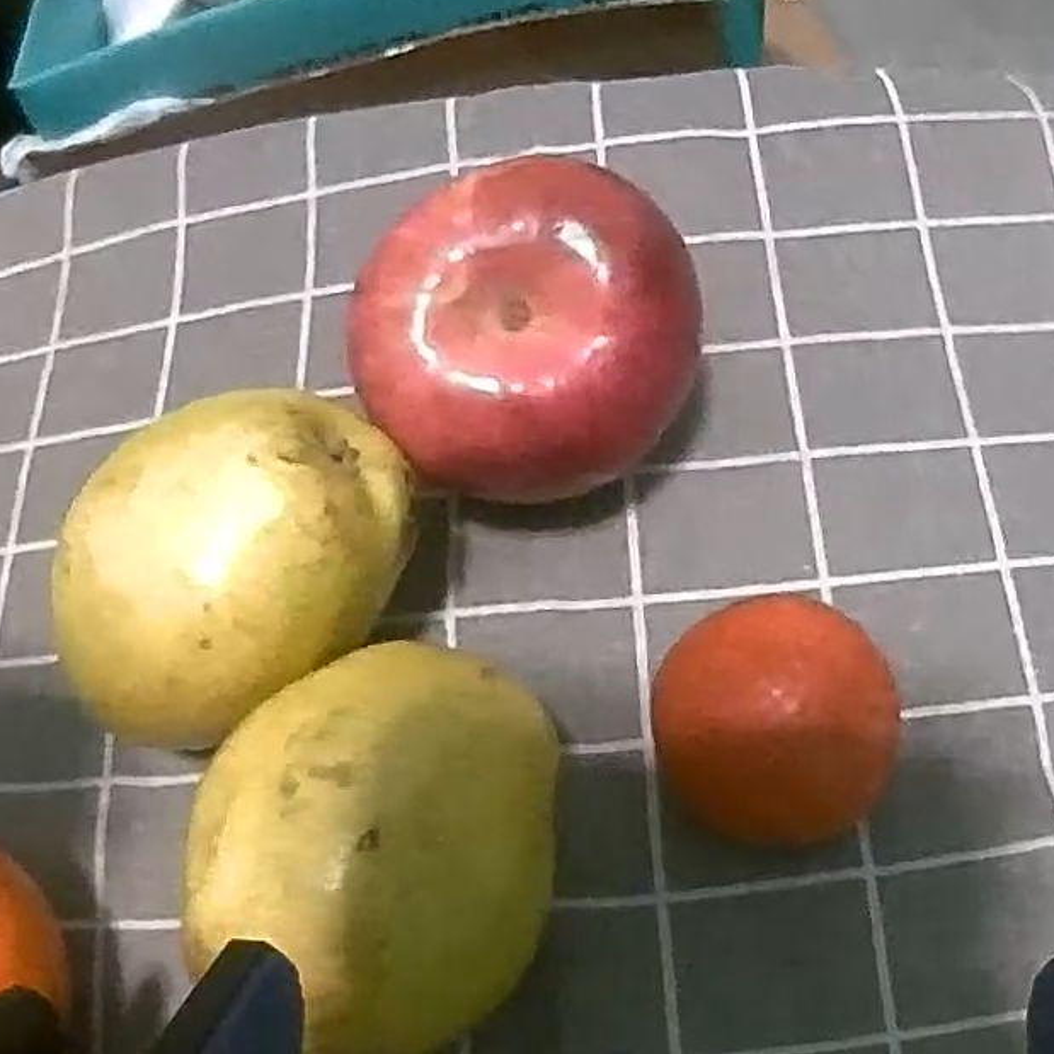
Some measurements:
**Question:** Jaw opening for the tangerine?
**Answer:** I'd estimate 4.4 centimetres.

**Question:** Which has the lower depth value, the tangerine or the teal box?
**Answer:** The tangerine.

